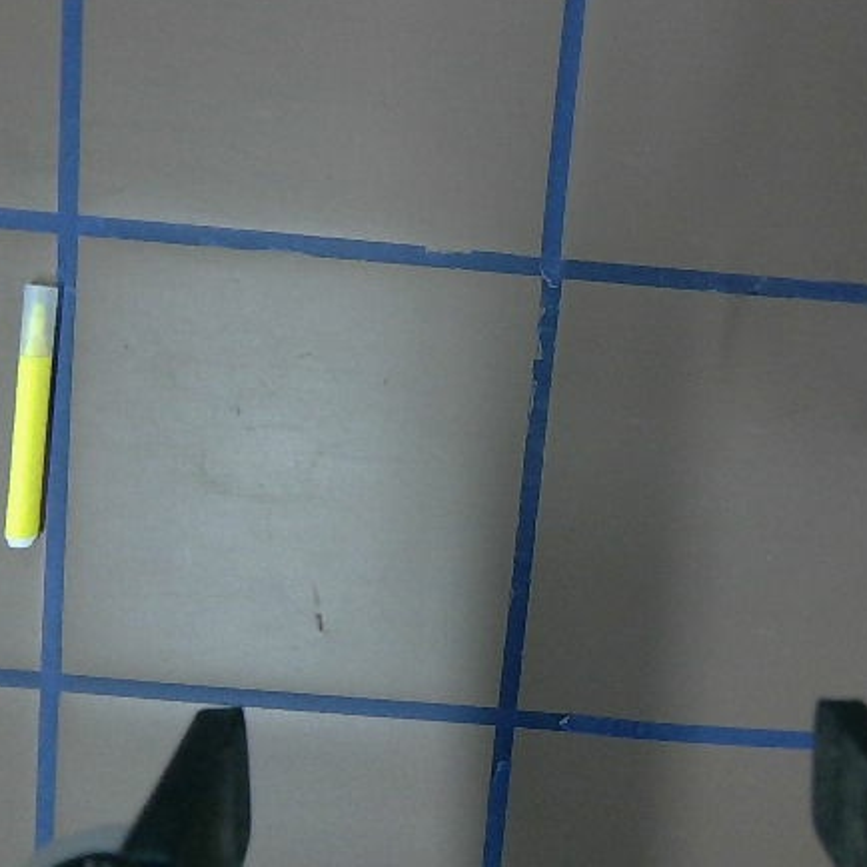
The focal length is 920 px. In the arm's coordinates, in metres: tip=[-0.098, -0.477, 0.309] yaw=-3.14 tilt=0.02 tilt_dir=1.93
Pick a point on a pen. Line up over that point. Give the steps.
Pen: at (22, 512)
Going straight down, the gripper lands at: (472, 423)
Offset right in the picture ≈ -0.230 m
Offset up in the picture ≈ -0.043 m
Picture right, in the arm's axes = (cos(yaw), sin(yaw)) = (cos(-3.14), sin(-3.14)) = (-1.000, -0.002)
Picture up, in the arm's axes = (-sin(yaw), cos(yaw)) = (0.002, -1.000)
Move = offset right × picture right + offset up × picture up = -0.230 × (-1.000, -0.002) + (-0.043) × (0.002, -1.000) = (0.230, 0.043) m
Target = tip + move = (-0.098, -0.477) + (0.230, 0.043) = (0.132, -0.434) m
Length of the move = √(0.230² + 0.043²) = 0.234 m
Lined up before the move (within 0.02 m)? 0.234 ≥ 0.02, so no
